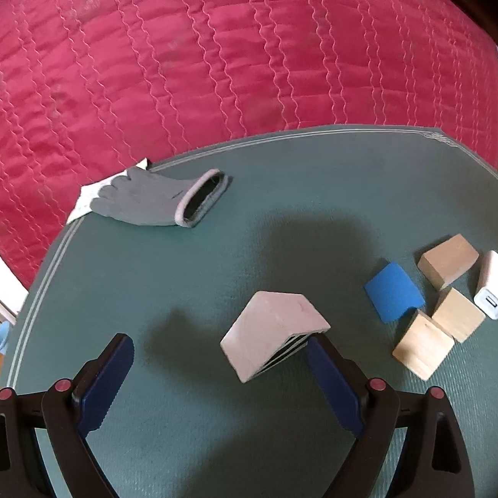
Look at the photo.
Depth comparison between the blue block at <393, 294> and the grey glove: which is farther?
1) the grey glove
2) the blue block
1)
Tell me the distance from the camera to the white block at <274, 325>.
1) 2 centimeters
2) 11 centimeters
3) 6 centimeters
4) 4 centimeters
2)
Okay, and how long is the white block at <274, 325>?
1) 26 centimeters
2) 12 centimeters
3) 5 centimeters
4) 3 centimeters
3)
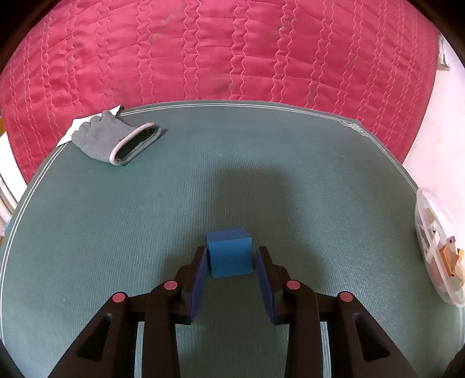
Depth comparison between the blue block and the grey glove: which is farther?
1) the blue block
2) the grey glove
2)
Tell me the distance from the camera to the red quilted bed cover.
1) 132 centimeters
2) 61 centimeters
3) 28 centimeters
3)
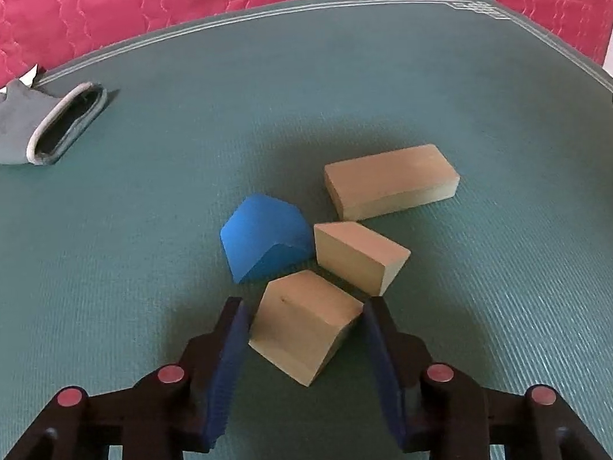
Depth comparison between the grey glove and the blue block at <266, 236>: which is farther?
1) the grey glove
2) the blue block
1)
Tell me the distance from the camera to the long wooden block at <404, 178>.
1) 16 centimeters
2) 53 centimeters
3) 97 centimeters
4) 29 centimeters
1)
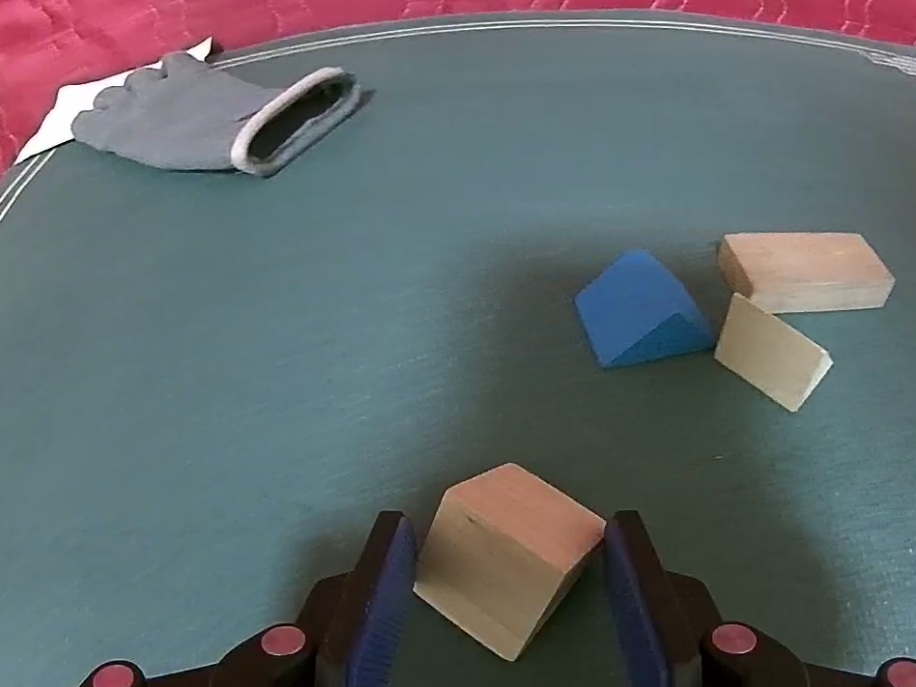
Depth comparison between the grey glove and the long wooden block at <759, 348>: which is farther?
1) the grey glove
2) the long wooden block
1)
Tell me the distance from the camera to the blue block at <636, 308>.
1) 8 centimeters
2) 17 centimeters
2)
